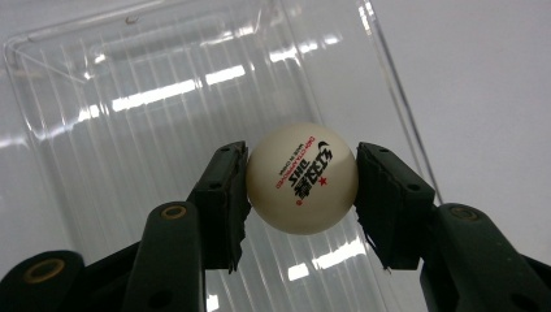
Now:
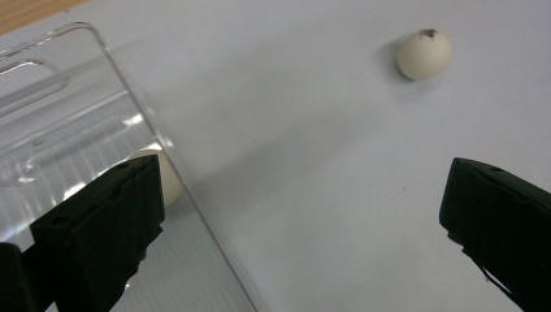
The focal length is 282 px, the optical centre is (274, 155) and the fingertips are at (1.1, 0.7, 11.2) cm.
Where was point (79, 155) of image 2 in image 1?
[165, 55]
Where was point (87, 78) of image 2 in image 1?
out of view
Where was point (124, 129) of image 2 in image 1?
[225, 34]
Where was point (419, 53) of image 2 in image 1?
out of view
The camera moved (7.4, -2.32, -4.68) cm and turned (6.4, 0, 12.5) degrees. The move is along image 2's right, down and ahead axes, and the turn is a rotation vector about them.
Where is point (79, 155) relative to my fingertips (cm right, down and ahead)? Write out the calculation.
Same point in image 1: (165, 55)
Lens distortion: small
Without the rotation = (165, 55) rotated by (-6.4, 0, -12.5) degrees = (153, 114)
Shift in x = 153 - 79 = 74 px
Pixels from centre = 153 - 274 = -121 px
Depth = (focal length × move right - pixels from centre × move ahead) / shift = (282 × 7.4 - (-121) × (-4.68)) / 74 = (2086.8 - 566.28) / 74 = 1520.52 / 74 = 20.5 cm
Right of the camera = (x - centre x) × depth / focal length = (79 - 274) × 20.5 / 282 = -14.2 cm
Down from the camera = (y - centre y) × depth / focal length = (155 - 155) × 20.5 / 282 = 0.0 cm
From the fingertips = (right, down, depth) - fingertips = (-14.2, 0.0, 20.5) - (1.1, 0.7, 11.2) = (-15.3, -0.7, 9.3) cm
Would the fingertips close on that exact spot? no
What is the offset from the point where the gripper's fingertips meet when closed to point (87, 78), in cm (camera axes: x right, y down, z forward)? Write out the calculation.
Same point in image 1: out of view, so can't triangulate
Depth by eye ≈ 21.6 cm
Right of the camera = (x - centre x) × depth / focal length = (87 - 274) × 21.6 / 282 = -14.3 cm
Down from the camera = (y - centre y) × depth / focal length = (78 - 155) × 21.6 / 282 = -5.9 cm
From the fingertips = (right, down, depth) - fingertips = (-14.3, -5.9, 21.6) - (1.1, 0.7, 11.2) = (-15.4, -6.6, 10.4) cm
Would the fingertips close on that exact spot? no
